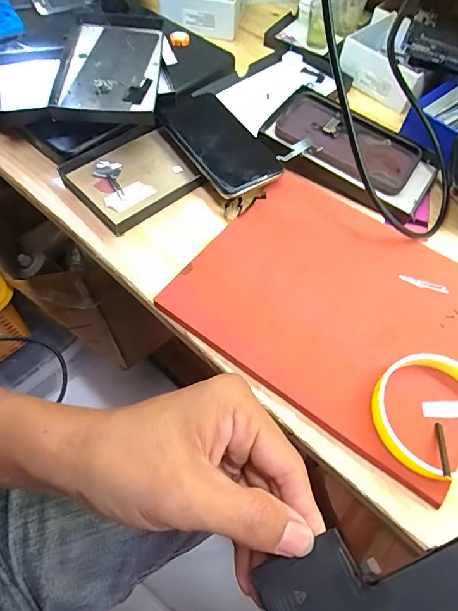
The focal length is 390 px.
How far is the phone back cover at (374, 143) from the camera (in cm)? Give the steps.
Opposite edges: (282, 109), (410, 176)
True span across the line of sight ≈ 15.2 cm
Apparent span = √((410 - 282)² + (176 - 109)²) = 144 px
Distance = focal length × true span / apparent span = 390 × 15.2 / 144 = 41.2 cm
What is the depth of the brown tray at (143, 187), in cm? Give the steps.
Opposite edges: (85, 204), (178, 146)
True span across the line of sight ≈ 11.1 cm
Apparent span = √((178 - 85)² + (204 - 146)²) = 110 px
Distance = focal length × true span / apparent span = 390 × 11.1 / 110 = 39.4 cm
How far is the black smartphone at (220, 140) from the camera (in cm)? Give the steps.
Opposite edges: (180, 98), (258, 188)
True span across the line of sight ≈ 12.1 cm
Apparent span = √((258 - 180)² + (188 - 98)²) = 119 px
Distance = focal length × true span / apparent span = 390 × 12.1 / 119 = 39.7 cm
